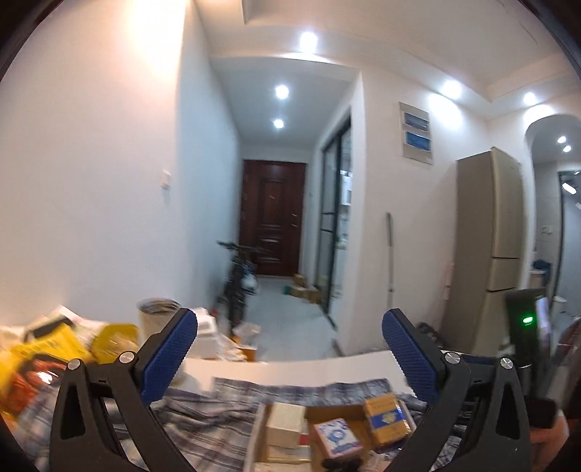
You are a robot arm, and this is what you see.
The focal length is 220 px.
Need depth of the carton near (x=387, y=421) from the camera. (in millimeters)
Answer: 223
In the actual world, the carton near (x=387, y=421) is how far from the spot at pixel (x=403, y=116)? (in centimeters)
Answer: 189.4
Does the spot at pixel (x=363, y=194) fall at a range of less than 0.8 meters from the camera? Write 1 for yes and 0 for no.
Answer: 0
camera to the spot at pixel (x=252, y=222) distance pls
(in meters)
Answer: 4.013
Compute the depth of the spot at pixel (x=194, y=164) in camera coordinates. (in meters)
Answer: 1.520
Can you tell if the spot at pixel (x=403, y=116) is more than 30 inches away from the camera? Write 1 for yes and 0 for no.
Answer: 1
